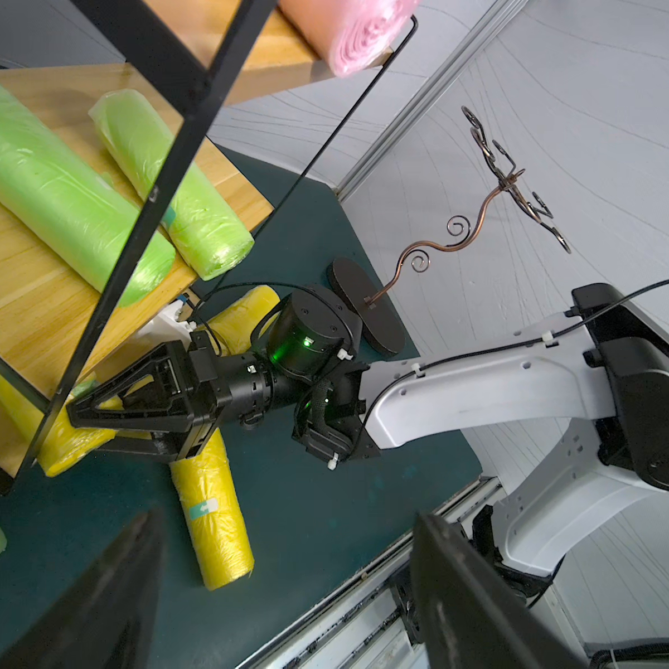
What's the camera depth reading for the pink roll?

about 129 millimetres

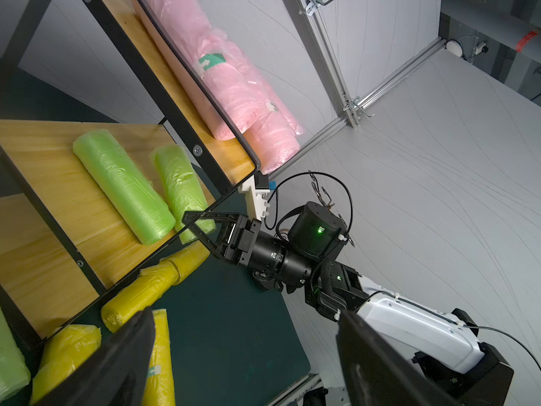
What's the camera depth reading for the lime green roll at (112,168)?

about 265 millimetres

